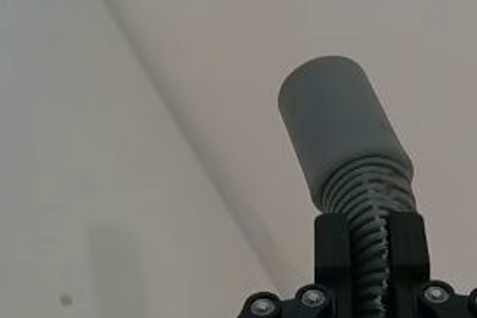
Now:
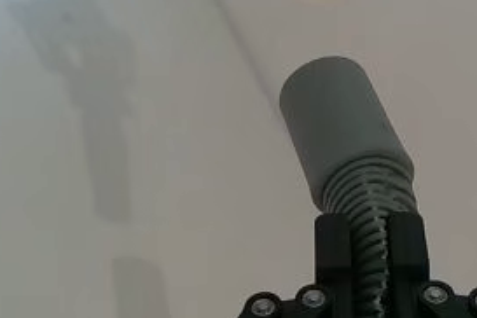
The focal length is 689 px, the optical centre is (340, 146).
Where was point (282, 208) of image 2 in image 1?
[115, 124]
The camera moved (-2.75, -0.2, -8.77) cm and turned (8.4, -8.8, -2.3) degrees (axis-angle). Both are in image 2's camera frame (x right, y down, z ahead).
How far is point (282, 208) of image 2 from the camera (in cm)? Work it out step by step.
Same point in image 1: (115, 124)
Lens distortion: small
Corrected for the turn = (115, 124) rotated by (-8.4, 8.8, 2.3) degrees = (226, 218)
Shift in x = 226 - 282 = -56 px
Pixels from centre = 226 - 340 = -114 px
Depth = (focal length * move right - pixels from centre * move ahead) / shift = (689 * (-2.75) - (-114) * (-8.77)) / (-56) = (-1894.75 - 999.78) / (-56) = -2894.53 / (-56) = 51.7 cm
